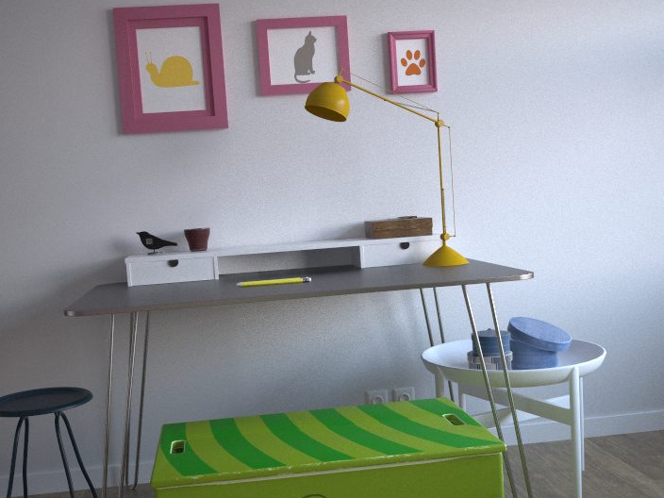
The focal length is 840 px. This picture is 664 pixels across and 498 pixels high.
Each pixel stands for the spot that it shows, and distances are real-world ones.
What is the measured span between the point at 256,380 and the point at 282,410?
0.15 m

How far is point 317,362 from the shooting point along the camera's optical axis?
313 centimetres

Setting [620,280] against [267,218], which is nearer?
[267,218]

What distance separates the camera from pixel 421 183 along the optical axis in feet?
10.4

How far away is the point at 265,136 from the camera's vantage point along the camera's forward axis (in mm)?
3061

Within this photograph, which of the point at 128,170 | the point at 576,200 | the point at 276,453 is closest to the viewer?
the point at 276,453

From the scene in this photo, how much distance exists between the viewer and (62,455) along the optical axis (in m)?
2.47

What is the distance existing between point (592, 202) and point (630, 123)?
13.2 inches

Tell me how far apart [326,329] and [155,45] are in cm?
120

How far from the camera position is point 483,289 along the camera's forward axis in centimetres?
321

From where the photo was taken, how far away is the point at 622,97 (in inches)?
128

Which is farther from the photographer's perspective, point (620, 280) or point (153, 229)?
point (620, 280)

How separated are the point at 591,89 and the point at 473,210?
0.65 metres

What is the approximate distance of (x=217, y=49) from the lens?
300 centimetres

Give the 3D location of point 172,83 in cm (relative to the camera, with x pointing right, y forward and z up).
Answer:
(-57, 299, 59)

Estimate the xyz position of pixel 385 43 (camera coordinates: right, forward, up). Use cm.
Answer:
(19, 311, 75)

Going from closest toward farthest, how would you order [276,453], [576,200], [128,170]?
[276,453], [128,170], [576,200]

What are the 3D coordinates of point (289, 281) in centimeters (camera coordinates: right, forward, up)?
(-13, 257, -10)

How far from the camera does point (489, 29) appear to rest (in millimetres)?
3161

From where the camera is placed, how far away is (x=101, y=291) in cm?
269

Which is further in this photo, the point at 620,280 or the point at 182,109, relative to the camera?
the point at 620,280

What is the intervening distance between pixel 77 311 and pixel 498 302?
1.66 m

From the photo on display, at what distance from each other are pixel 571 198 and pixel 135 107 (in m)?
1.67
